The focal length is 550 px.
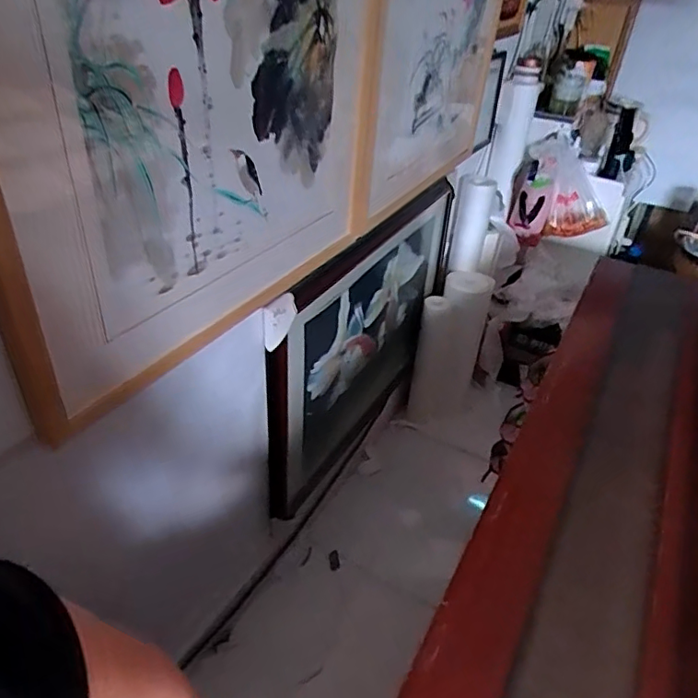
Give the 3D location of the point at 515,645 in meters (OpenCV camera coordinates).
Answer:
(0.180, 0.321, 0.600)

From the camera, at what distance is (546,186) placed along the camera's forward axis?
1.93 m

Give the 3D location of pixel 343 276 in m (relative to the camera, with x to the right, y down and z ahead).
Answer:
(-0.011, -0.162, 1.245)

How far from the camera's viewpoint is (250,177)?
81.3 centimetres

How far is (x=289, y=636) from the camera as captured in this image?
4.704 feet

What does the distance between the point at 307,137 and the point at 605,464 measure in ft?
2.26

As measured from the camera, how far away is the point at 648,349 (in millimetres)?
1131

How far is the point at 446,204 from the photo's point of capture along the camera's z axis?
1.73m

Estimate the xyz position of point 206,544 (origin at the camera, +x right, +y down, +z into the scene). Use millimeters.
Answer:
(-334, 460, 1303)

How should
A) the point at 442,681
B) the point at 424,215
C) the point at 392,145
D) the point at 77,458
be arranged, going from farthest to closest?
the point at 424,215
the point at 392,145
the point at 77,458
the point at 442,681

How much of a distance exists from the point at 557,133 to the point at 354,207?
46.87 inches

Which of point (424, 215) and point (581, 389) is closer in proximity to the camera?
point (581, 389)

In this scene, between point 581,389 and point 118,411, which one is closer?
point 118,411

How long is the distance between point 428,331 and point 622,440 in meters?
1.04

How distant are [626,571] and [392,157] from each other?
894mm

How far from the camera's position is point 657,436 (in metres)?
0.91

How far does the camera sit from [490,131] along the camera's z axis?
186.3cm

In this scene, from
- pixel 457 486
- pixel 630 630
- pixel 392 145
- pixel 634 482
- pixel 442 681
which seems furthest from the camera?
pixel 457 486

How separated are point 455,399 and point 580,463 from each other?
1.24 meters

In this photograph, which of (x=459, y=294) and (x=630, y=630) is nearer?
(x=630, y=630)

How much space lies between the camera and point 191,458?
36.76 inches

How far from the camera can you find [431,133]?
1384mm

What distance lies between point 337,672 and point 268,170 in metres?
1.23
